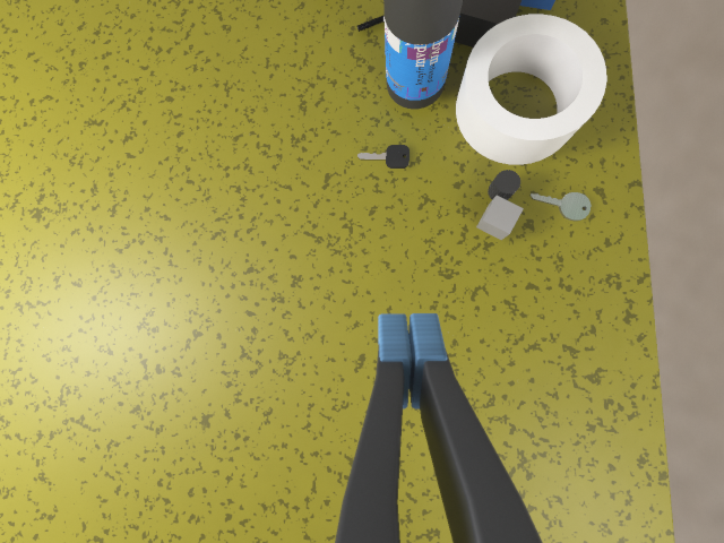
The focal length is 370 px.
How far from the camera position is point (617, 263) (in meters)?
0.326

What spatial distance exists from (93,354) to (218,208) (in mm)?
188

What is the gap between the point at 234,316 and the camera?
35.0 centimetres

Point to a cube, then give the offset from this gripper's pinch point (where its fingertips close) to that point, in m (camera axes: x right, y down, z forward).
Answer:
[499, 217], offset (0.105, -0.067, 0.206)

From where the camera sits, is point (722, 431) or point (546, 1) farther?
point (722, 431)

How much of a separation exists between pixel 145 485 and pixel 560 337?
1.313 feet

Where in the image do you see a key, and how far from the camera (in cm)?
(390, 156), 35.2 cm

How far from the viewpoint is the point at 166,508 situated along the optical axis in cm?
33.4

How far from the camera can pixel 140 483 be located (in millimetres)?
339

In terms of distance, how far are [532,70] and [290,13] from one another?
0.834 ft

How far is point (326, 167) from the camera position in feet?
1.184

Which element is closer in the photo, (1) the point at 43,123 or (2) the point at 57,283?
(2) the point at 57,283

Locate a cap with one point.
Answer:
[505, 184]

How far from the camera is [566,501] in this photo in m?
0.306

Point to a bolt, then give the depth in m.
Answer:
[371,23], 0.368 m

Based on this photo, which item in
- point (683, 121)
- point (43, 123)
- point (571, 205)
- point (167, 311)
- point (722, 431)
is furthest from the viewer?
point (683, 121)

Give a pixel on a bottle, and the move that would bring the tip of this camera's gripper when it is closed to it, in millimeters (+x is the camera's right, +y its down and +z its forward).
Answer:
(419, 49), offset (30, -190, 171)

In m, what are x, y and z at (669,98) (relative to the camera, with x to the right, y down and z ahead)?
(0.652, -0.366, 0.776)

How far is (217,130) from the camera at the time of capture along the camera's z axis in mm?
376

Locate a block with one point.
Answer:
(482, 18)

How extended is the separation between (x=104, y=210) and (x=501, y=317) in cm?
40.6

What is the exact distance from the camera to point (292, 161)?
365mm

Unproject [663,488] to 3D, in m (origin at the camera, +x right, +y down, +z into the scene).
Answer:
(0.248, 0.178, 0.301)
